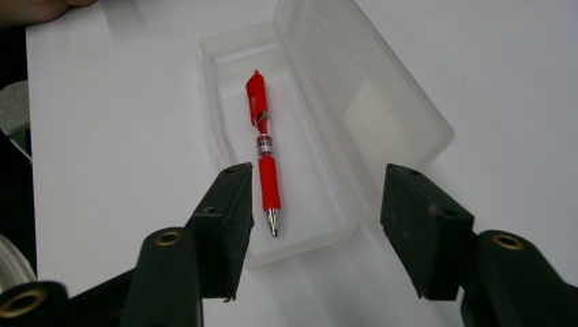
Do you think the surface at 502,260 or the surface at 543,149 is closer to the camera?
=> The nearer one is the surface at 502,260.
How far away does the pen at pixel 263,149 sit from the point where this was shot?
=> The pen at pixel 263,149 sits about 20.3 centimeters away.
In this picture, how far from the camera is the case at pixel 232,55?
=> Maybe 28.5 centimeters.
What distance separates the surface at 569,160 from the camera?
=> It's 18.5 centimeters away.
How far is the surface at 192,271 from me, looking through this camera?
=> 5.9 centimeters, roughly.
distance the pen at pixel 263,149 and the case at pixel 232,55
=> Roughly 13.1 centimeters.
